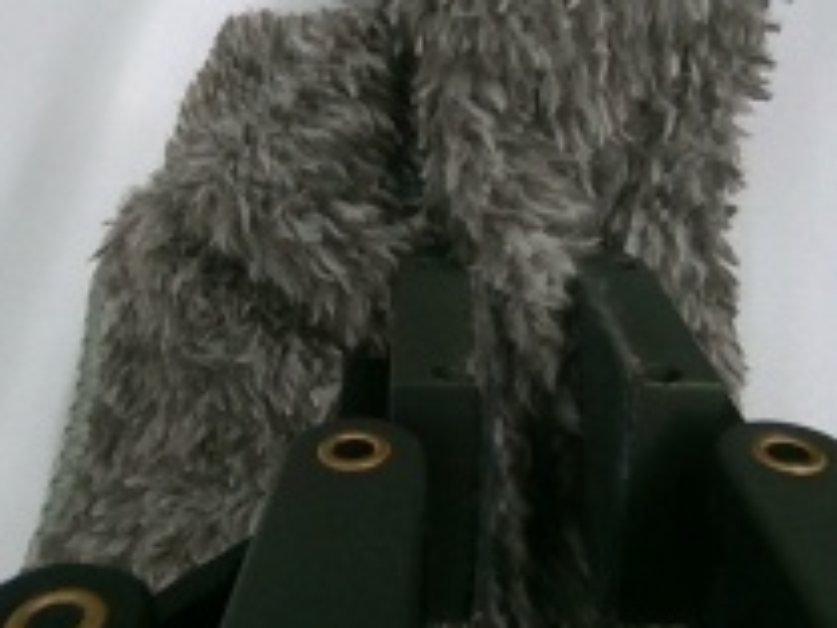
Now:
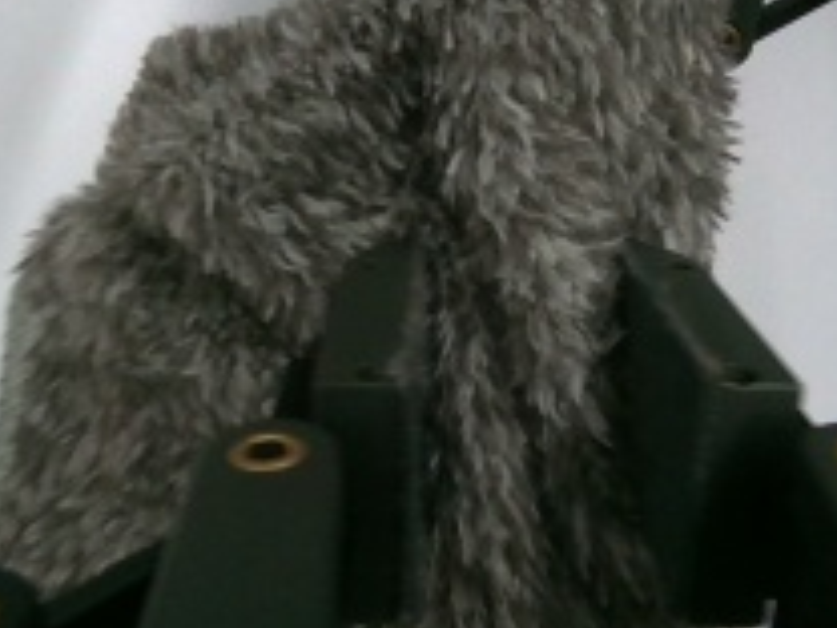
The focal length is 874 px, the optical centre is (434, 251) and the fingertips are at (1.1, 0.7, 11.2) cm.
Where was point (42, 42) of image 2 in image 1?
[108, 15]
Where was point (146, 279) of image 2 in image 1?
[209, 268]
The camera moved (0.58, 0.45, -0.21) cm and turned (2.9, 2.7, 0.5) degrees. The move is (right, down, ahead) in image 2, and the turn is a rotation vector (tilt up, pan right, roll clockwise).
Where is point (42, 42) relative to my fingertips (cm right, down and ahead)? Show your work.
In image 1: (108, 15)
Lens distortion: small
Without the rotation = (108, 15) rotated by (-2.9, -2.7, -0.5) degrees = (63, 61)
Disparity in x = 63 - 42 = 21 px
Pixels from centre = 63 - 434 = -371 px
Depth = (focal length * move right - pixels from centre * move ahead) / disparity = (874 * 0.58 - (-371) * (-0.21)) / 21 = (506.92 - 77.91) / 21 = 429.01 / 21 = 20.4 cm
Right of the camera = (x - centre x) * depth / focal length = (42 - 434) * 20.4 / 874 = -9.1 cm
Down from the camera = (y - centre y) * depth / focal length = (42 - 251) * 20.4 / 874 = -4.9 cm
Offset = (right, down, depth) - fingertips = (-9.1, -4.9, 20.4) - (1.1, 0.7, 11.2) = (-10.2, -5.6, 9.2) cm
If I closed now, would that point be between the fingertips? no
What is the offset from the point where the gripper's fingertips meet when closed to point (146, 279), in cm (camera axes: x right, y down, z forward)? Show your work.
In image 1: (209, 268)
Lens distortion: small
Without the rotation = (209, 268) rotated by (-2.9, -2.7, -0.5) degrees = (164, 315)
Disparity in y = 315 - 279 = 36 px
Pixels from centre = 315 - 251 = 64 px
Depth = (focal length * move down - pixels from centre * move ahead) / disparity = (874 * 0.45 - 64 * (-0.21)) / 36 = (393.3 - (-13.44)) / 36 = 406.74 / 36 = 11.3 cm
Right of the camera = (x - centre x) * depth / focal length = (146 - 434) * 11.3 / 874 = -3.7 cm
Down from the camera = (y - centre y) * depth / focal length = (279 - 251) * 11.3 / 874 = 0.4 cm
Offset = (right, down, depth) - fingertips = (-3.7, 0.4, 11.3) - (1.1, 0.7, 11.2) = (-4.8, -0.3, 0.1) cm
If I closed now, would that point be between the fingertips? maybe
